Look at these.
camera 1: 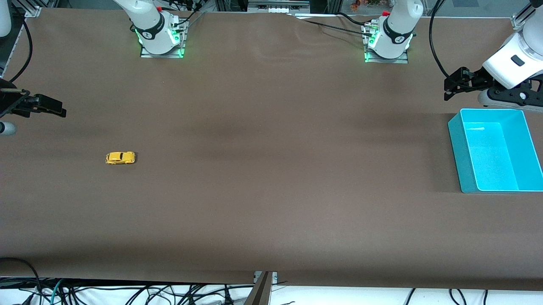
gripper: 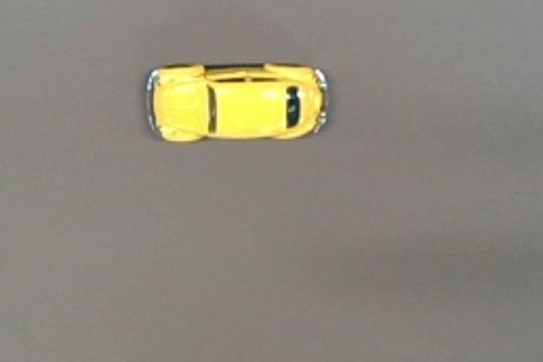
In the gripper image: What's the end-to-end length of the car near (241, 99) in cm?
About 11.1 centimeters, I think.

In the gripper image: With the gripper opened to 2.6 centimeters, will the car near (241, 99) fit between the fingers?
no

